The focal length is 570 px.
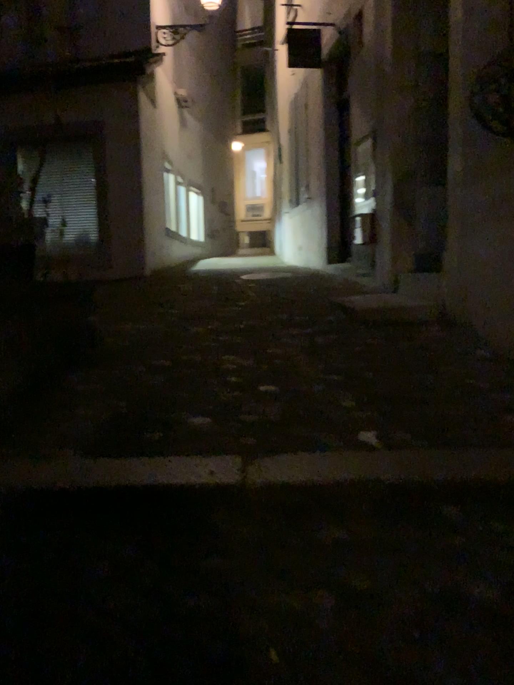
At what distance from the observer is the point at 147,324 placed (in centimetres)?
426

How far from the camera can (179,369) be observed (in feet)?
10.8

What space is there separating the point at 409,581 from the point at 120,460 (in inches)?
44.8

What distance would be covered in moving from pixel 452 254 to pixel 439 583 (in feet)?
9.72

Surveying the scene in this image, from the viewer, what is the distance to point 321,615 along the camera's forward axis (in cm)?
152

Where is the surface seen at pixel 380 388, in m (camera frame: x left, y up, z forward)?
(-0.65, -0.28, 3.00)

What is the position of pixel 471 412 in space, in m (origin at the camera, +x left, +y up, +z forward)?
(-1.02, -0.36, 2.69)

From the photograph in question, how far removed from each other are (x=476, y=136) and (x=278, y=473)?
2750 millimetres

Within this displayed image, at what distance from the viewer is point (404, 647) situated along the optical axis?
1.43 meters

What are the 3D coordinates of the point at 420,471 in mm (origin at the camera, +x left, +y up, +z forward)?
(-620, -513, 2145)

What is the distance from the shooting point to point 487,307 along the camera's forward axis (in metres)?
3.63

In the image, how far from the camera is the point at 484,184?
362 cm

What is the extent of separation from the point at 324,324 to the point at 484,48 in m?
2.10

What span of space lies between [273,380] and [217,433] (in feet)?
2.42

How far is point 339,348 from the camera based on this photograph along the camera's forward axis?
369cm

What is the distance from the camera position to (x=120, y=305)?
4.85 m

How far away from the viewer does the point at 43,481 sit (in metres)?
2.05
